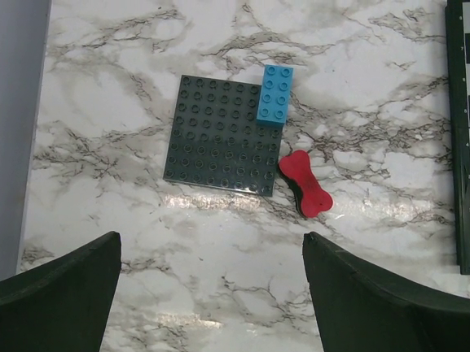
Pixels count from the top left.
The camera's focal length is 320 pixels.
The forward distance from the fingertips along the approach axis to the dark grey studded baseplate at (218,148) is 201 millimetres.
The left/right displacement of the blue brick at (274,99) relative to the tool tip is 61 millimetres to the right.
The separation between the fingertips and the black-and-white chessboard at (464,15) measures 407 millimetres.
